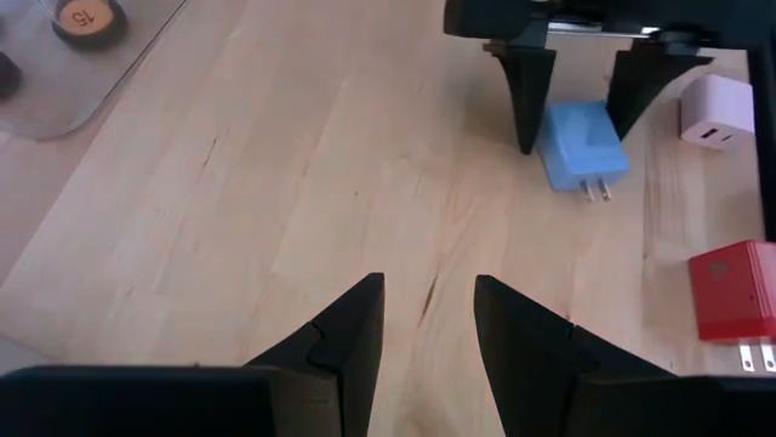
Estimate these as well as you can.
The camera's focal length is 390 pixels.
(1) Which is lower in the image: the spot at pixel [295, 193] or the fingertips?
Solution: The fingertips
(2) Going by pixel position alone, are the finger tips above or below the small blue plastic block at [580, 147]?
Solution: Below
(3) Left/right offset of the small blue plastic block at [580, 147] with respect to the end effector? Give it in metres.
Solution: 0.115 metres right
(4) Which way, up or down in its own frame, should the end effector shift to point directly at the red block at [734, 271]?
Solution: Down
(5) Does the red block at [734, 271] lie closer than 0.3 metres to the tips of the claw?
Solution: Yes
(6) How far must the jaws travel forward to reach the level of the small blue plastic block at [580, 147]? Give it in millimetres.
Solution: ~165 millimetres
